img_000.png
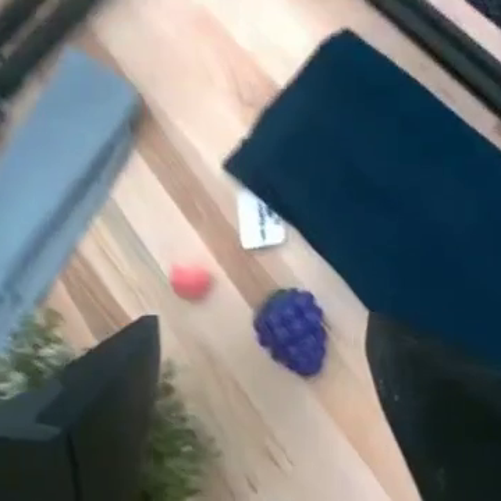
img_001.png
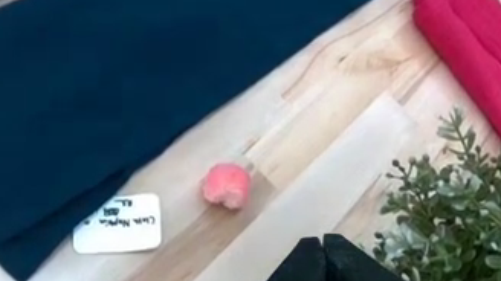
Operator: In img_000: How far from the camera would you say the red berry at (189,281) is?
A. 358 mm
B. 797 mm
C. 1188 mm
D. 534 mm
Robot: A
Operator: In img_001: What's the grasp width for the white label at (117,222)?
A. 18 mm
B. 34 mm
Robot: B
